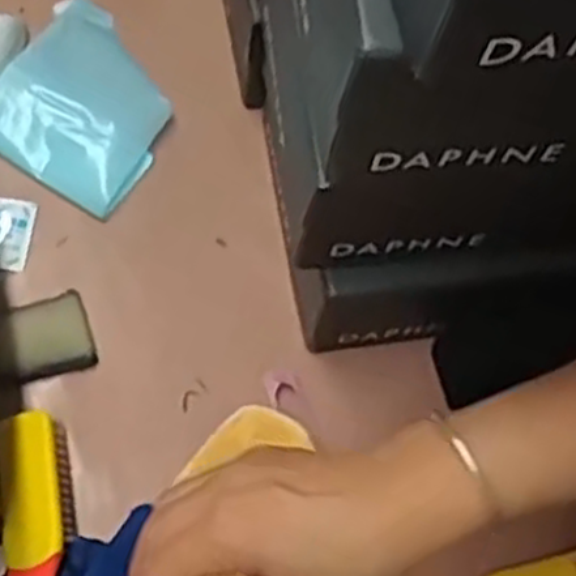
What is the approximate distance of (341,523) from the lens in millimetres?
400

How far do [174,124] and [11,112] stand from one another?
9.8 cm

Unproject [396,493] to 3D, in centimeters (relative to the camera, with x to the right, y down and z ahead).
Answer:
(4.2, 8.1, 40.2)

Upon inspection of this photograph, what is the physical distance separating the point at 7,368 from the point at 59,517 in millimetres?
95

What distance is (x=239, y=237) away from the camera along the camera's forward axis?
606mm

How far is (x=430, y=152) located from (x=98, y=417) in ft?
0.84

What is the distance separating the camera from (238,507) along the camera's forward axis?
400 mm

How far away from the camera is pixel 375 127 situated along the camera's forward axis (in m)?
0.38

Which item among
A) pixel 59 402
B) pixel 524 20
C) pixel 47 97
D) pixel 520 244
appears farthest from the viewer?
pixel 47 97

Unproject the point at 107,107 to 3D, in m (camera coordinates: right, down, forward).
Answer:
(-0.109, -0.108, 0.611)

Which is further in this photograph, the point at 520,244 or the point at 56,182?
the point at 56,182

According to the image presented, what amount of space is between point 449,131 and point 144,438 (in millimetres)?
262

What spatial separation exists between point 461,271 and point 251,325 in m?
0.13

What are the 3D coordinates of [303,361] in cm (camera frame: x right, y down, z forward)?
(0.8, 4.2, 58.0)

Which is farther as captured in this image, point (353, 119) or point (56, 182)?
point (56, 182)

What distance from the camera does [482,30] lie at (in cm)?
29.5

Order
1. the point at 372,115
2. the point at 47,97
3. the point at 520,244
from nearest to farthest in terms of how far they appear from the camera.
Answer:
the point at 372,115 → the point at 520,244 → the point at 47,97

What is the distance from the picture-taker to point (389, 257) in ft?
1.62

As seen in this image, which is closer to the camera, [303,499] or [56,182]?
[303,499]

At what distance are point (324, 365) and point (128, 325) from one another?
11.4 centimetres

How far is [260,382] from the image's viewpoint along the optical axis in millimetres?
573

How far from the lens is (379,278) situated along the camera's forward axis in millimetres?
499

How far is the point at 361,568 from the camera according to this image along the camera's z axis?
40.0 cm
